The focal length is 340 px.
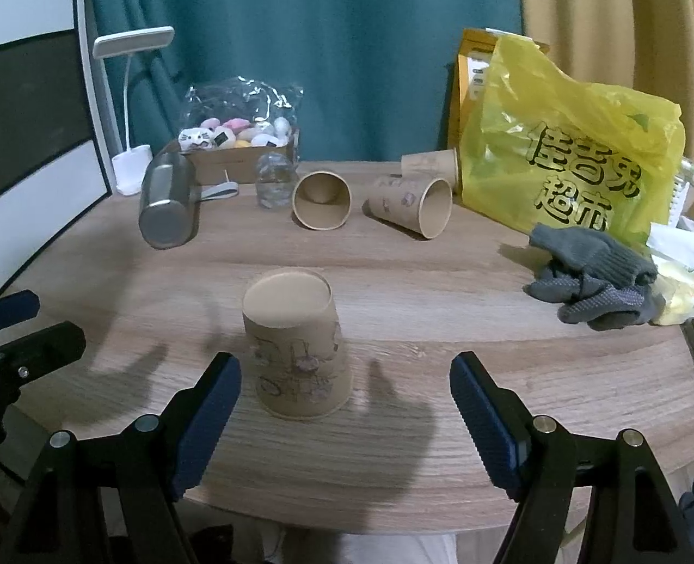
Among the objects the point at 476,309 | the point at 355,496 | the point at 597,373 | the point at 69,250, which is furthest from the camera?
the point at 69,250

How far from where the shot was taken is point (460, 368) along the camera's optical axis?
10.8cm

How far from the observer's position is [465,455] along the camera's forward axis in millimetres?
184

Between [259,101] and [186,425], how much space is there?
576 mm

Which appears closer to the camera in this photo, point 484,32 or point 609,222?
point 609,222

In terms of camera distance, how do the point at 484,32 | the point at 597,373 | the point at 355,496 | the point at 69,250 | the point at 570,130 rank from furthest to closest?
the point at 69,250, the point at 484,32, the point at 570,130, the point at 597,373, the point at 355,496

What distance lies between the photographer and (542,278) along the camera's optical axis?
0.989 ft

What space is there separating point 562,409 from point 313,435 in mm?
181

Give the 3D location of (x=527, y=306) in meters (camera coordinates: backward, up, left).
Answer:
(-0.286, -0.025, -0.172)

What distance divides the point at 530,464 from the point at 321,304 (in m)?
0.138

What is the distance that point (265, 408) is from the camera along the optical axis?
0.215 m

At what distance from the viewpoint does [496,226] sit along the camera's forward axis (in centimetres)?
40.5

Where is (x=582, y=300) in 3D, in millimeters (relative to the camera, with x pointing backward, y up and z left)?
(-253, -20, -217)

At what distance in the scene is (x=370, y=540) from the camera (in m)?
0.149

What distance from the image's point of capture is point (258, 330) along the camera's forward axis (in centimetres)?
17.4

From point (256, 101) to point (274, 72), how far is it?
7.9cm

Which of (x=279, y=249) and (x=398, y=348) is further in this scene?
(x=279, y=249)

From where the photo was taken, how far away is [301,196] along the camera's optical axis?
0.401 metres

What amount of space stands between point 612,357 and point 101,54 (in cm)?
78.7

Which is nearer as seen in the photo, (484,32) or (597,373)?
(597,373)

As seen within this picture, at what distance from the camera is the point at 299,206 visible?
400 millimetres

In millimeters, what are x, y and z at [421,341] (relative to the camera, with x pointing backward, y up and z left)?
(-263, -48, -60)

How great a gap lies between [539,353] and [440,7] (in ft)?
1.790
